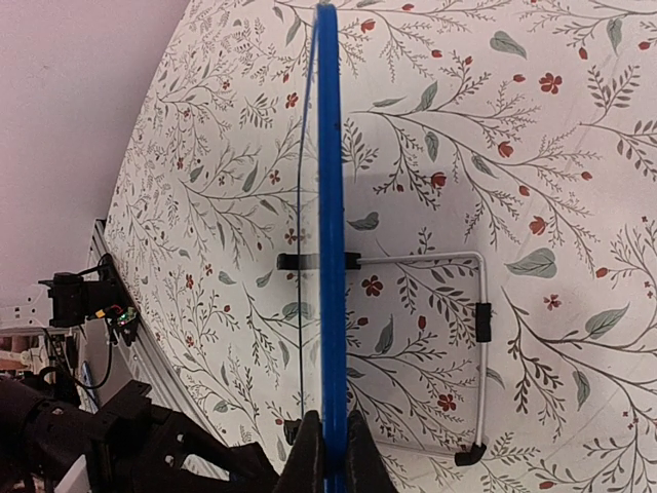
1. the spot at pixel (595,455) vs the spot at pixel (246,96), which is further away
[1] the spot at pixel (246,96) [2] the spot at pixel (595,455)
[1] the spot at pixel (246,96)
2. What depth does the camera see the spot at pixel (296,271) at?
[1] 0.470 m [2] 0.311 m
[2] 0.311 m
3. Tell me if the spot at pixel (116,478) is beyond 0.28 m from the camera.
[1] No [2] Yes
[1] No
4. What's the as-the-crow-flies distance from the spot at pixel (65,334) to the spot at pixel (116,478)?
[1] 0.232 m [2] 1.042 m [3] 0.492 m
[2] 1.042 m
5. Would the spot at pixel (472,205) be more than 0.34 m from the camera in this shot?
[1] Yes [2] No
[2] No
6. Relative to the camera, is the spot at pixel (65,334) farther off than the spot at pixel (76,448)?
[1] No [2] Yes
[2] Yes
